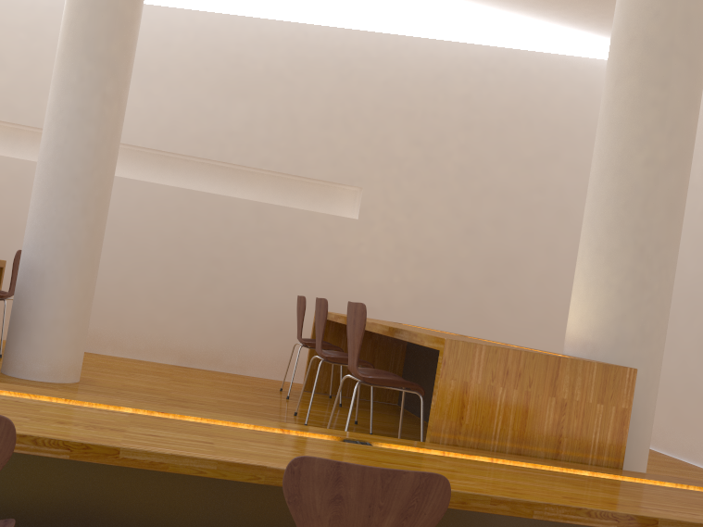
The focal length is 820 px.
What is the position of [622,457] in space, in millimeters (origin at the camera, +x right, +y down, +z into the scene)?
(1016, 726, 3116)

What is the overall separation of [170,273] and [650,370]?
12.7 feet

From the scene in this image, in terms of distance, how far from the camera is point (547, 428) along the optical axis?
3.06 metres

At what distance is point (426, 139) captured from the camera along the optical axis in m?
6.80

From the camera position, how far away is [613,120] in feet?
12.3

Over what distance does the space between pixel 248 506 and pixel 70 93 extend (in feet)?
8.84

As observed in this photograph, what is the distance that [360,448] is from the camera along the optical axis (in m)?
2.58

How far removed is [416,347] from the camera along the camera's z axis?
594 centimetres

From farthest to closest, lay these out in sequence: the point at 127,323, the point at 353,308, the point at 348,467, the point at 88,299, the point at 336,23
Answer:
the point at 336,23, the point at 127,323, the point at 88,299, the point at 353,308, the point at 348,467

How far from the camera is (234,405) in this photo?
4718 millimetres

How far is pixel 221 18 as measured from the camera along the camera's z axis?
6.50 m

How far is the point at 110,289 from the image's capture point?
20.6 ft

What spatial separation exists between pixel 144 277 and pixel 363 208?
183cm

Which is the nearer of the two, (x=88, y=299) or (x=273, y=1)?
(x=88, y=299)

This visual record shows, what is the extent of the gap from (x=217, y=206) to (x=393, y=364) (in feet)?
6.08

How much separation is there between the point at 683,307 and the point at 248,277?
3.23 metres

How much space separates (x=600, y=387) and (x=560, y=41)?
479cm

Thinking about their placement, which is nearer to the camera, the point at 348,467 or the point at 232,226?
the point at 348,467

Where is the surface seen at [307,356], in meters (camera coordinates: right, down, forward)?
(-0.32, 0.69, 6.08)

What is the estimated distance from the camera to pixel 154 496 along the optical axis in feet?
8.95

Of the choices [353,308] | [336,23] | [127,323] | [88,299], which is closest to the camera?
[353,308]

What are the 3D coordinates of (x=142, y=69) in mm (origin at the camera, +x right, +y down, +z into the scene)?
(-1635, -1510, 6368)

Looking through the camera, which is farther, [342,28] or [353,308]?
[342,28]
